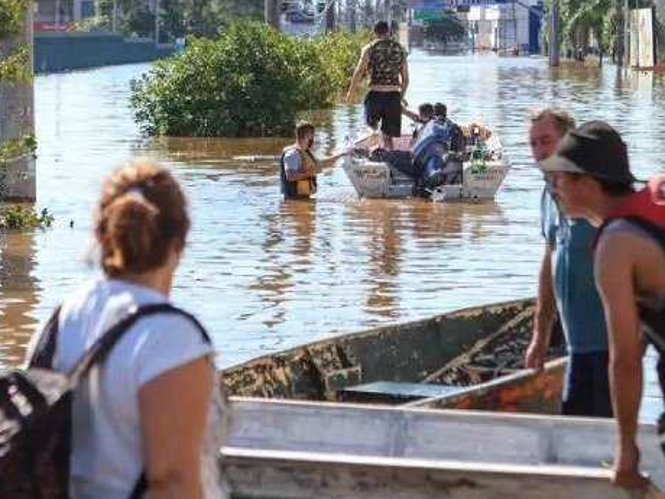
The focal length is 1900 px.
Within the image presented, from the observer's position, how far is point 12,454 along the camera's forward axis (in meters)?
3.64

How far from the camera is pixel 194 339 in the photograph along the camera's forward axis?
3675mm

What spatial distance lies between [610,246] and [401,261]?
443 inches

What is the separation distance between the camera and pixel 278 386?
28.7 ft

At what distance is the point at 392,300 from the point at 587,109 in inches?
1152

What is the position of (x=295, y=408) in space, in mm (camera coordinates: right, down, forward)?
(-132, 568, 6795)

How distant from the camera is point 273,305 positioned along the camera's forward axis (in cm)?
1365

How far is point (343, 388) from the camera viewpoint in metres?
9.02

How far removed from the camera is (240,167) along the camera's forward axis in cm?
2642

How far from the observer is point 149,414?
3.62m

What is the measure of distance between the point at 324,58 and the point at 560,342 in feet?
110

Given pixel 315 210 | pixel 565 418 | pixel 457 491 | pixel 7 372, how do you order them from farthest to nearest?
1. pixel 315 210
2. pixel 565 418
3. pixel 457 491
4. pixel 7 372

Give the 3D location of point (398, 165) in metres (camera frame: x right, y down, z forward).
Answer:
(0.72, -0.92, 20.87)

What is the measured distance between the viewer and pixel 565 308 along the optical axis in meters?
6.89

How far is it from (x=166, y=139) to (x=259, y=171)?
6939mm

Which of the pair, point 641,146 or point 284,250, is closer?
point 284,250

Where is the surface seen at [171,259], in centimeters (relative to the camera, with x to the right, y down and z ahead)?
(-32, 2, 382)

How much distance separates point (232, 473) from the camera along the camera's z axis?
18.8 feet

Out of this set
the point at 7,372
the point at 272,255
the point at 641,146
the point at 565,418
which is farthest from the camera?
the point at 641,146

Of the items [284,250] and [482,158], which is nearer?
[284,250]

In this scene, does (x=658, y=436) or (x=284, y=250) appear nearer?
(x=658, y=436)

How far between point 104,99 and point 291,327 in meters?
38.1

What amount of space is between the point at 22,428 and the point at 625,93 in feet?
164
